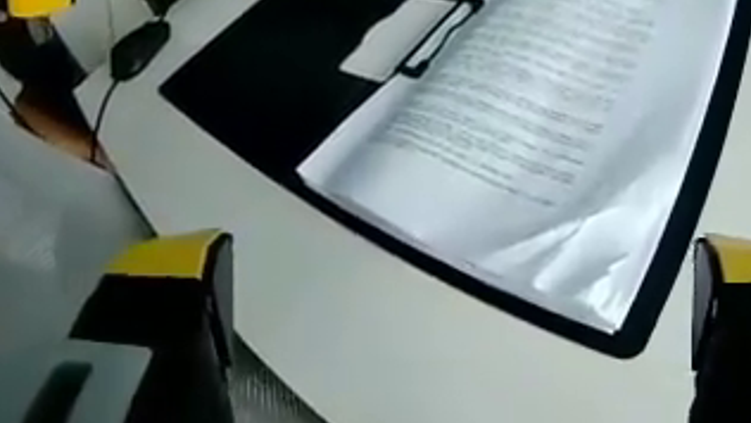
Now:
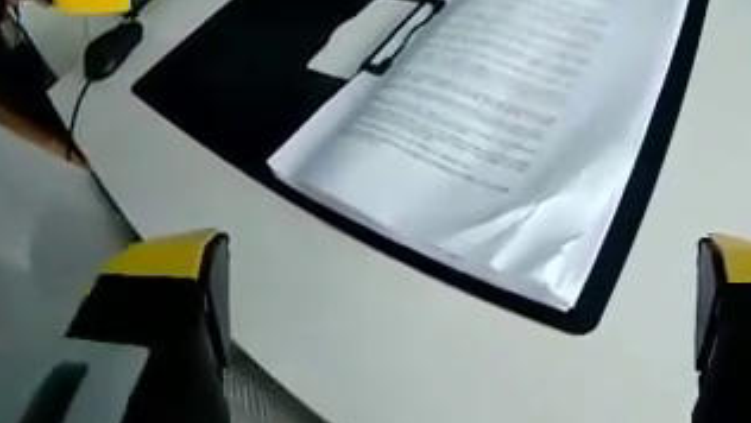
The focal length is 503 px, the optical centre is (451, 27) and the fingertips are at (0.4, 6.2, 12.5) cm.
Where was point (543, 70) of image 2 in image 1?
[588, 74]
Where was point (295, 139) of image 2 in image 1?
[327, 145]
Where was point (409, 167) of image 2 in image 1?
[447, 177]
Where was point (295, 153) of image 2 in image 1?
[327, 160]
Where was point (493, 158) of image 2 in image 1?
[536, 168]
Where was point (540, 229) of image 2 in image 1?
[586, 247]
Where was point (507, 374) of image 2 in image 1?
[547, 399]
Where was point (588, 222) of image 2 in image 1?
[636, 239]
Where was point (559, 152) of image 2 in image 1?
[606, 163]
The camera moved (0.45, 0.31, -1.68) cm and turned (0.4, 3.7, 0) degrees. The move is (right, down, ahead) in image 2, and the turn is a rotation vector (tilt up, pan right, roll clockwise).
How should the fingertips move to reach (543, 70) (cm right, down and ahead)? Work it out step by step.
Match in image 1: (588, 74)
Lens distortion: too large to triangulate
Depth by eye: about 32.8 cm
Right of the camera = (x - centre x) * depth / focal length = (543 - 451) * 32.8 / 503 = 6.0 cm
Down from the camera = (y - centre y) * depth / focal length = (70 - 27) * 32.8 / 503 = 2.8 cm
From the fingertips = (right, down, depth) - fingertips = (6.0, 2.8, 32.8) - (0.4, 6.2, 12.5) = (5.6, -3.4, 20.3) cm
Between the fingers? no
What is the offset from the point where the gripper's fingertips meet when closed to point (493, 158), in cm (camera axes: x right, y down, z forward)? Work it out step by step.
Match in image 1: (536, 168)
Lens distortion: too large to triangulate
Depth by eye: about 27.6 cm
Right of the camera = (x - centre x) * depth / focal length = (493 - 451) * 27.6 / 503 = 2.3 cm
Down from the camera = (y - centre y) * depth / focal length = (158 - 27) * 27.6 / 503 = 7.2 cm
From the fingertips = (right, down, depth) - fingertips = (2.3, 7.2, 27.6) - (0.4, 6.2, 12.5) = (1.9, 1.0, 15.1) cm
Between the fingers? no
